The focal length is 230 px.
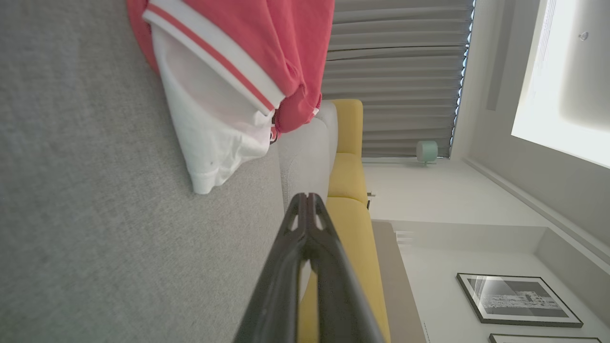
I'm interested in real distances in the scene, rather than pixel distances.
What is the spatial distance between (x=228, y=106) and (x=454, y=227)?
227.5cm

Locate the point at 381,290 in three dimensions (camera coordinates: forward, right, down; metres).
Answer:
(1.032, 0.337, 0.484)

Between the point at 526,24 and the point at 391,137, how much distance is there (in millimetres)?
1933

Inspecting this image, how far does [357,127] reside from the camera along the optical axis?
2.802 meters

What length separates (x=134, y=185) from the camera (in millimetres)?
120

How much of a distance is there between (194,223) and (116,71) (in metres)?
0.101

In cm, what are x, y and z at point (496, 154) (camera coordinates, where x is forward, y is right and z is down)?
(286.0, 240.9, -34.9)

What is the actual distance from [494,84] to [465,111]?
0.470m

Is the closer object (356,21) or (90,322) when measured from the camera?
(90,322)

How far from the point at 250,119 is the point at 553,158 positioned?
2994 millimetres

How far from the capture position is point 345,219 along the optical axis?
1494mm

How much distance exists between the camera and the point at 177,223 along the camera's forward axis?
5.87 inches

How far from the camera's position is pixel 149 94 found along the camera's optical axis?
0.126 meters

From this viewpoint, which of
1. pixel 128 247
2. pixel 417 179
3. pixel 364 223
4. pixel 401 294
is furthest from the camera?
pixel 417 179

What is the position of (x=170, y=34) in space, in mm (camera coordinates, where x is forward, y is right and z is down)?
(105, -63, -69)

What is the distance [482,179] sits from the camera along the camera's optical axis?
278.5 cm

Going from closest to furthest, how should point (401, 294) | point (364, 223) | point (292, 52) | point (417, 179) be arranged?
point (292, 52)
point (401, 294)
point (364, 223)
point (417, 179)

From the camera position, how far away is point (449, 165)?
3.338m

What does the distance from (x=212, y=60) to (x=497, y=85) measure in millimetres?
3873

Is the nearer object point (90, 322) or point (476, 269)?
point (90, 322)

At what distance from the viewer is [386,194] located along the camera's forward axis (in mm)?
2505

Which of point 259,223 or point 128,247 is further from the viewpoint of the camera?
point 259,223

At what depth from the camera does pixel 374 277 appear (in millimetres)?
1078
